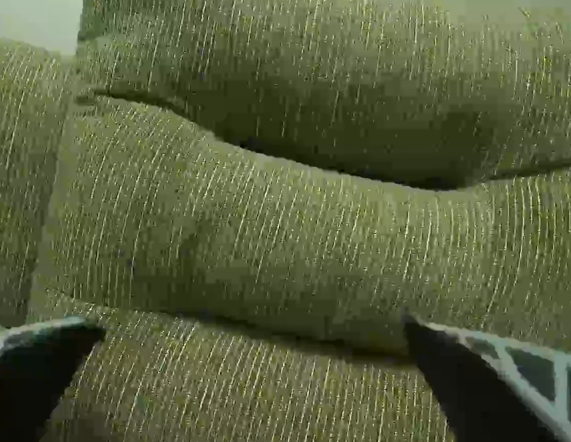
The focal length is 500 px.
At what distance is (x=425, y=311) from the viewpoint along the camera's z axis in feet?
1.626

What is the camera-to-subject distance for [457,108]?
54.0cm

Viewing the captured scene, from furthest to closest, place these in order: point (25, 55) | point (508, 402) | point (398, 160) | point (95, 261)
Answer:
point (25, 55) → point (398, 160) → point (95, 261) → point (508, 402)

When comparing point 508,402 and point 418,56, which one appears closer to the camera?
point 508,402

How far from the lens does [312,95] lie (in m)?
0.541

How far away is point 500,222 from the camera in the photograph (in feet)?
1.687

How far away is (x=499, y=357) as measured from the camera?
87 millimetres

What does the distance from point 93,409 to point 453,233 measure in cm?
41.3

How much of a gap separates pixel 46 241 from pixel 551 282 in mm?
540

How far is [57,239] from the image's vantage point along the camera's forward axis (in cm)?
52.8

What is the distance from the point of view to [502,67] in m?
0.532

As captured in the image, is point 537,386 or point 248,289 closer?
point 537,386

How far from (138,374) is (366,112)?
1.230 feet

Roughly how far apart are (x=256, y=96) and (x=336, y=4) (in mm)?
136

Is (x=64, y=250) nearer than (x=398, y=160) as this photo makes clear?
Yes

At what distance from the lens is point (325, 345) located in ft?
1.789

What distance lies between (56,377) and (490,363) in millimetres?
82

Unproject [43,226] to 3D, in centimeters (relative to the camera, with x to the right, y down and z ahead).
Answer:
(-31.0, 0.9, 60.4)

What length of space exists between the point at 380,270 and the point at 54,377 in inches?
17.16

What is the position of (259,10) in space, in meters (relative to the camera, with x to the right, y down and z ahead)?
(-0.027, -0.233, 0.527)

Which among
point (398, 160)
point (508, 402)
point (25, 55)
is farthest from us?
point (25, 55)

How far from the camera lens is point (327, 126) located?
558 mm

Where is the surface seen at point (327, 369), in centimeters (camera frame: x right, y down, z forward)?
(4.6, 15.7, 52.3)
